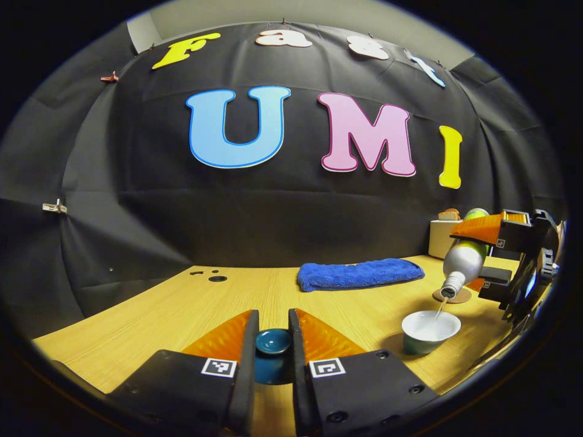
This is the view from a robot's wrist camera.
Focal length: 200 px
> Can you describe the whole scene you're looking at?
I see a light wooden table with a folded blue towel, a small bowl and a teal lid-like piece between my orange-tipped fingers. On the right, another gripper tilts a bottle over the bowl. Behind the table hangs a black cloth with colorful letters on it.
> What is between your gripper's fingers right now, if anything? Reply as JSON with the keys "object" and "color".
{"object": "small round lid-like piece", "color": "dark teal"}
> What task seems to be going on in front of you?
A drink is being poured from a bottle into a small bowl.
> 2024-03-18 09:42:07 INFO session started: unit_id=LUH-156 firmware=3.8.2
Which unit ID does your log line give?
LUH-156
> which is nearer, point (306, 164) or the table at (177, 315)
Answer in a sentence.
The table at (177, 315) is closest.
